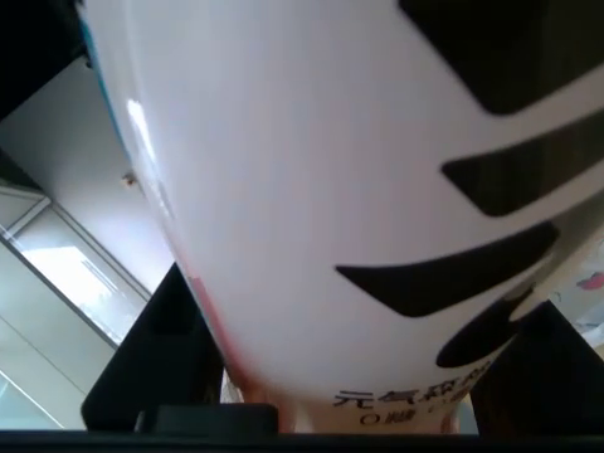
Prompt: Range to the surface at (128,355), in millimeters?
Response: ~77 millimeters

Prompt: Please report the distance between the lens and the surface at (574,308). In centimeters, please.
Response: ~42.4 centimeters

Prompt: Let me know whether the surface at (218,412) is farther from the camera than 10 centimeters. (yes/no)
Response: No

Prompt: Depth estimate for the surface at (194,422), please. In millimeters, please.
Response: ~64 millimeters

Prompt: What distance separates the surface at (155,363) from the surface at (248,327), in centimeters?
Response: ~2.4 centimeters

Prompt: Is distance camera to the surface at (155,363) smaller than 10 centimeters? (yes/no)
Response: Yes

